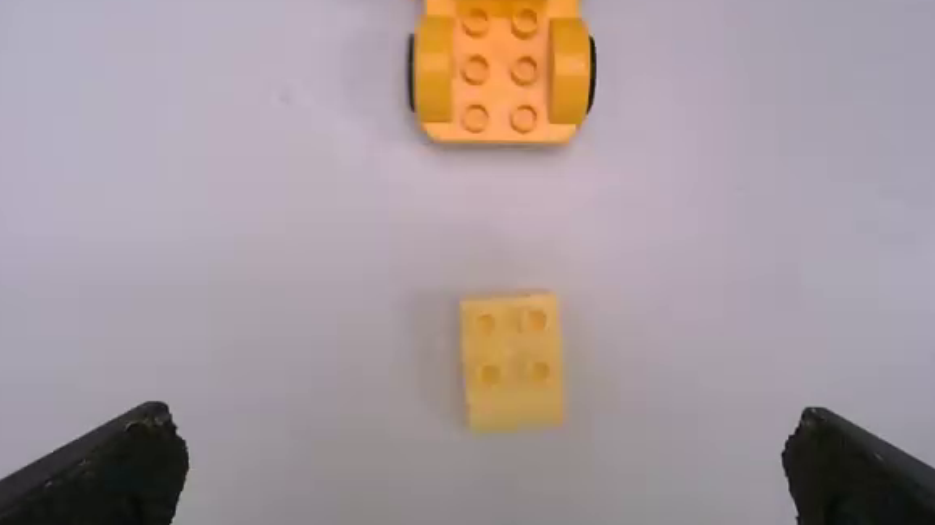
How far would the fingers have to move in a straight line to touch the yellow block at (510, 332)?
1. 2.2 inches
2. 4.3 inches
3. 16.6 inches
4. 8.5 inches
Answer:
2.
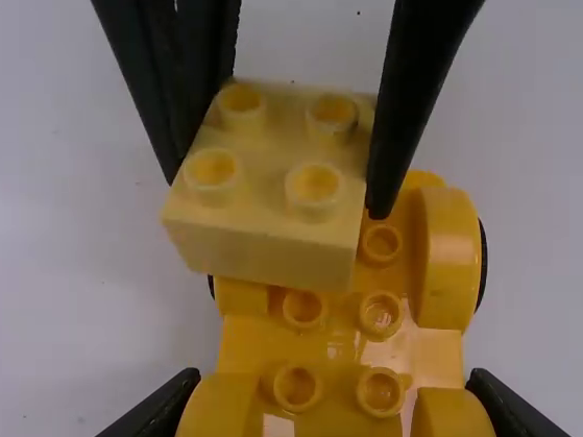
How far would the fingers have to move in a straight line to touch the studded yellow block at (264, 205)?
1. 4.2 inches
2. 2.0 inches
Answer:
2.
